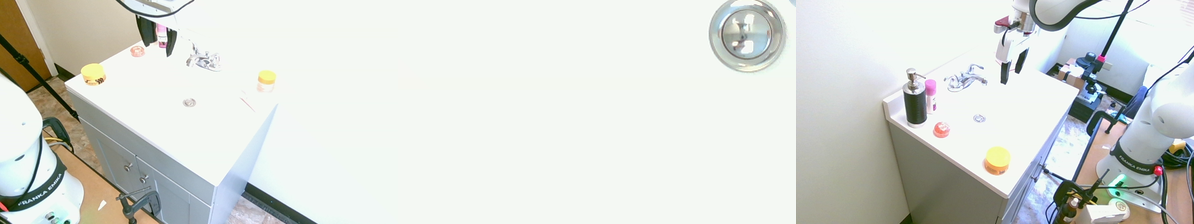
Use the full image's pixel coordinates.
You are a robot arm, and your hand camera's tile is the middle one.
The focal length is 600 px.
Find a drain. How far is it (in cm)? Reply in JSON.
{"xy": [747, 34], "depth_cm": 47.7}
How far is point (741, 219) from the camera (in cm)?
47.2
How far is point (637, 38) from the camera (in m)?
0.487
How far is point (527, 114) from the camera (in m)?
0.486
